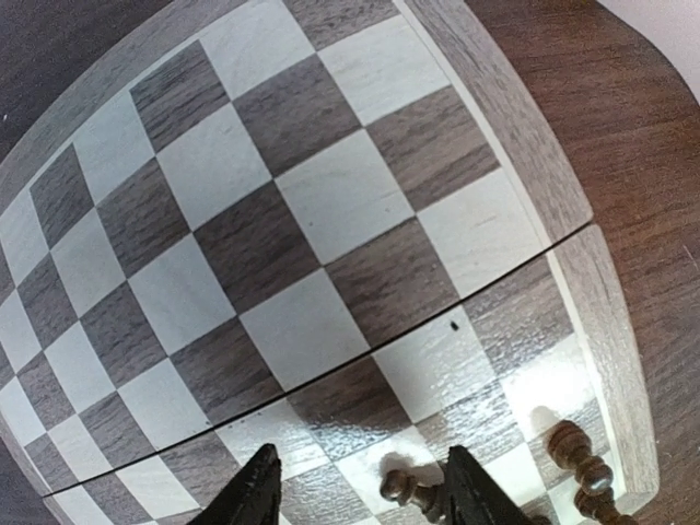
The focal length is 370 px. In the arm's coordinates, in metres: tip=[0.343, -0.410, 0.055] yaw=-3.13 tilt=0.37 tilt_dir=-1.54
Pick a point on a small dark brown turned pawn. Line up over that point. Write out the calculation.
Small dark brown turned pawn: at (570, 448)
Going straight down, the gripper lands at: (364, 433)
Error right in the picture: about 0.071 m
Error up in the picture: about -0.007 m
Picture right, in the arm's axes = (cos(yaw), sin(yaw)) = (cos(-3.13), sin(-3.13)) = (-1.000, -0.012)
Picture up, in the arm's axes = (-sin(yaw), cos(yaw)) = (0.012, -1.000)
Move = error right * picture right + error up * picture up = 0.071 * (-1.000, -0.012) + (-0.007) * (0.012, -1.000) = (-0.071, 0.006) m
Target = tip + move = (0.343, -0.410) + (-0.071, 0.006) = (0.272, -0.404) m
Length of the move = sqrt((-0.071)^2 + 0.006^2) = 0.071 m
Already lined up (within 0.02 m)? 0.071 >= 0.02, so no
